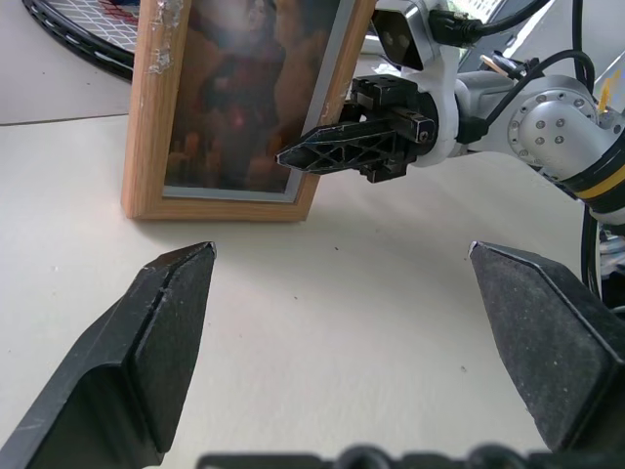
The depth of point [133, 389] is 0.061 meters.
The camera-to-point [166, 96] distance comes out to 0.192 meters.
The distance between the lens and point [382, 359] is 0.226 meters.
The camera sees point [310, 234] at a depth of 0.274 meters.
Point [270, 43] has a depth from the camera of 0.203 meters.
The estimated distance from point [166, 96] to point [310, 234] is 0.129 meters.
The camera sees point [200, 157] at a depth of 0.223 meters.
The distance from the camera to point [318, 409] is 0.189 meters.
